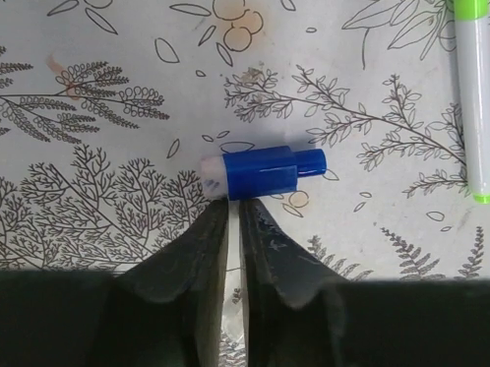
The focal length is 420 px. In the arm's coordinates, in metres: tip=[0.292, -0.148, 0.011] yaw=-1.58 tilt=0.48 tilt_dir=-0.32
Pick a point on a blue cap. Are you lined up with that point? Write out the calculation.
Blue cap: pixel (265, 171)
Where the gripper would land: (230, 207)
Offset right in the image ≈ 0.010 m
Offset up in the image ≈ 0.017 m
Image right, in the arm's axes = (cos(yaw), sin(yaw)) = (cos(-1.58), sin(-1.58)) = (-0.009, -1.000)
Image up, in the arm's axes = (-sin(yaw), cos(yaw)) = (1.000, -0.009)
Move = offset right * image right + offset up * image up = 0.010 * (-0.009, -1.000) + 0.017 * (1.000, -0.009) = (0.017, -0.010) m
New position = tip + move = (0.292, -0.148) + (0.017, -0.010) = (0.309, -0.158) m
Distance to move = sqrt(0.017^2 + (-0.010)^2) = 0.01972 m
Lined up (within 0.02 m)? 0.01972 < 0.02, so yes
